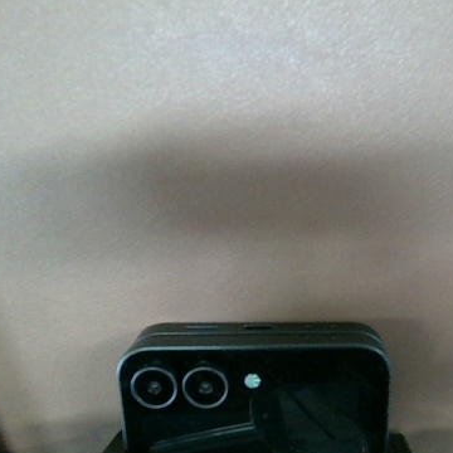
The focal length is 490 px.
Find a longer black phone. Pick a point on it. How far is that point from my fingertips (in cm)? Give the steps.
Where the fingertips would meet: pixel (261, 450), depth ≈ 16.4 cm
Longer black phone: pixel (256, 420), depth ≈ 12.9 cm
Ahead = object depth - fingertip depth = 12.9 - 16.4 = -3.5 cm
Right of the fingertips ≈ 0.1 cm
Down from the fingertips ≈ -2.1 cm
Straight-line distance = √(ahead² + right² + down²) = √((-3.5)² + 0.1² + (-2.1)²) = 4.1 cm
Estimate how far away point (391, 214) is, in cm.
12.8
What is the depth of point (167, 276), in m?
0.13
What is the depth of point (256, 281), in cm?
13.3
